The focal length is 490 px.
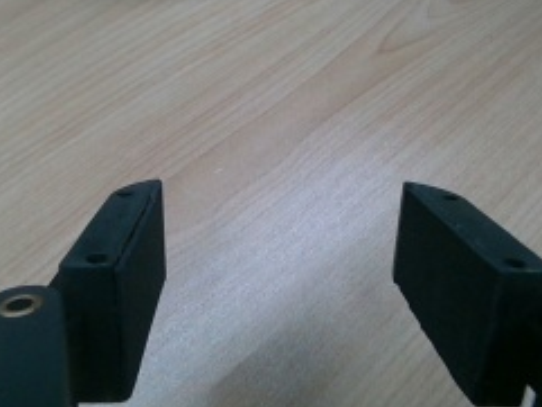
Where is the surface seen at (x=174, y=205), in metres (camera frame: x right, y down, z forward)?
(-0.032, 0.001, 0.157)

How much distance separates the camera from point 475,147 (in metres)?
0.165

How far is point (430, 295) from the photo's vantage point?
0.090m

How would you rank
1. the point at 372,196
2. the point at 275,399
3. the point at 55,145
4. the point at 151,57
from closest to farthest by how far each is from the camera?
the point at 275,399 → the point at 372,196 → the point at 55,145 → the point at 151,57

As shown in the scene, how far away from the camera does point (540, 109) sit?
17.3 centimetres

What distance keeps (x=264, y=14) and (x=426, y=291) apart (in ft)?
0.538

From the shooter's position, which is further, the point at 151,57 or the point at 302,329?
the point at 151,57

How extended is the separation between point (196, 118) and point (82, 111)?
0.048m

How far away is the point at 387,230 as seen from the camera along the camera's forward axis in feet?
0.485

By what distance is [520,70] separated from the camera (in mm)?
185

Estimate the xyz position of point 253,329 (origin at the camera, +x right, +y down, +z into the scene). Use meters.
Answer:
(-0.005, 0.034, 0.132)

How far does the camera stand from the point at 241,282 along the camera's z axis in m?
0.140

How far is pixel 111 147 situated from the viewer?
0.572ft

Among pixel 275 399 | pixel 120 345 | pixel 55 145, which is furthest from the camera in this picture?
pixel 55 145

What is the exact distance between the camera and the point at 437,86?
0.183 m

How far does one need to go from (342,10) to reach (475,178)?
10.2cm

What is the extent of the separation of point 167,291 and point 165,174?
0.045 m

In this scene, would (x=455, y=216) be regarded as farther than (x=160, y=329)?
No

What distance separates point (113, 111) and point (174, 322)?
3.66 inches

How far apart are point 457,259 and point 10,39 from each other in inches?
8.88

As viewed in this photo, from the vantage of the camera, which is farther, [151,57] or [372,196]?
[151,57]

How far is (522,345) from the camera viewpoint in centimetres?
7.4

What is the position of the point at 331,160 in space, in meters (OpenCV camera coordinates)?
(0.020, -0.014, 0.165)
